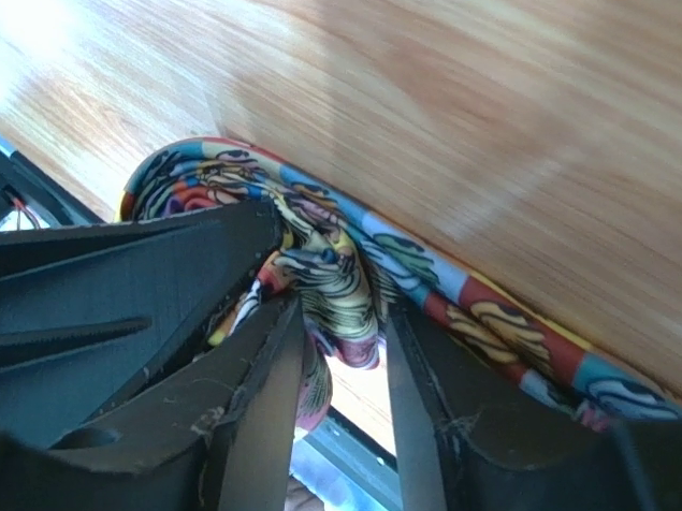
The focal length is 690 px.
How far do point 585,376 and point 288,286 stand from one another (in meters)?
0.06

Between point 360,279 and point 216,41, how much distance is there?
5.6 cm

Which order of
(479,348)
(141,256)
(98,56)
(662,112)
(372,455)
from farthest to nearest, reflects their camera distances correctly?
(372,455)
(98,56)
(141,256)
(479,348)
(662,112)

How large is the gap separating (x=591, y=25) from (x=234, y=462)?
2.29 inches

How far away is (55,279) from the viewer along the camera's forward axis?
0.489ft

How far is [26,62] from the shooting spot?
0.24 metres

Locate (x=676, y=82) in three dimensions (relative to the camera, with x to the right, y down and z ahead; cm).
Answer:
(3.1, -1.6, 6.3)

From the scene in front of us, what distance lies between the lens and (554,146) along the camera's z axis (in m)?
0.08

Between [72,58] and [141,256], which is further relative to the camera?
[72,58]

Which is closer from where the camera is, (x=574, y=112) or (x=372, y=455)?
(x=574, y=112)

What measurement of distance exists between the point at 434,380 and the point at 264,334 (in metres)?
0.03

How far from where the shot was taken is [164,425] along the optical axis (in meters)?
0.08

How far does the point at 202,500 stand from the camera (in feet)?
0.21

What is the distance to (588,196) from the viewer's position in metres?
0.09

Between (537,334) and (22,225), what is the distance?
1.655ft

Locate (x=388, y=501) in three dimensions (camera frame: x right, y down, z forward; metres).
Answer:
(0.028, 0.145, 0.415)

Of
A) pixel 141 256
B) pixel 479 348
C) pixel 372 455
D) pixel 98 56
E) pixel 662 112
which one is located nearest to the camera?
pixel 662 112

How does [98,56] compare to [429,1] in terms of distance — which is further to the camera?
[98,56]

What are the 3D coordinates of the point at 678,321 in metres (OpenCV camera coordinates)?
(0.045, 0.009, 0.092)

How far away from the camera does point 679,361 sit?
99 millimetres

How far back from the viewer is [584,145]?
0.258ft

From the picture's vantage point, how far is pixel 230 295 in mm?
141
